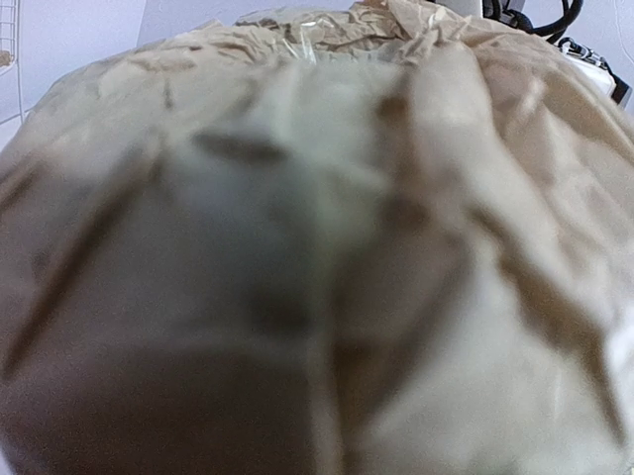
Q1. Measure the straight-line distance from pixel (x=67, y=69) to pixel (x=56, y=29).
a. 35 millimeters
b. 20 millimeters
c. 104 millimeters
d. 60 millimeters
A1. c

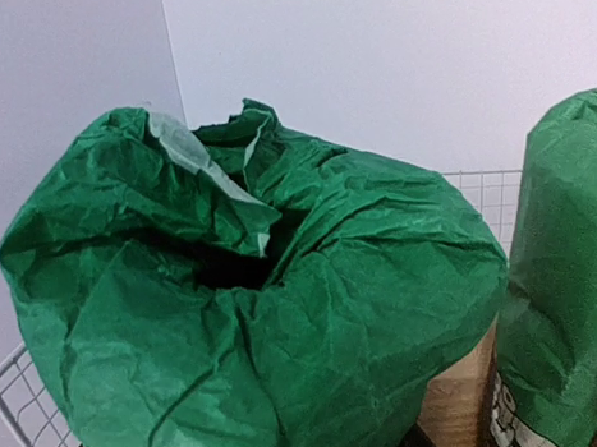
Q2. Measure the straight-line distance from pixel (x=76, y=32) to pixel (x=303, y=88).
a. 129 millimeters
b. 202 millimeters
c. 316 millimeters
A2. c

